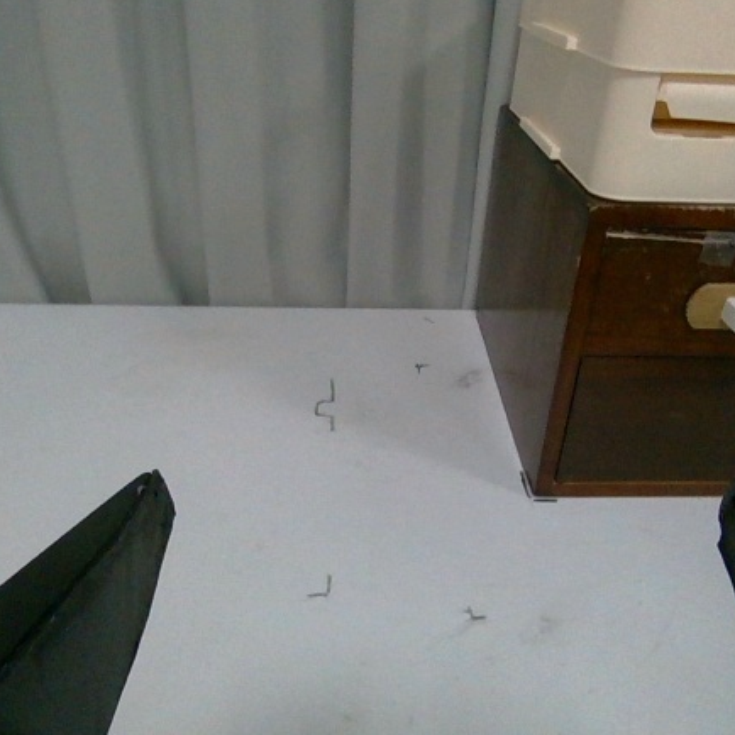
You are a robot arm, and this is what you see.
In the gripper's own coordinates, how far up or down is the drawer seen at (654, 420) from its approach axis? It's 191 mm down.
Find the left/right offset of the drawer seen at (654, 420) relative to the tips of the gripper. Something like 173 mm to the right.
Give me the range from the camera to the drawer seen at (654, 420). Somewhere near 430 mm.
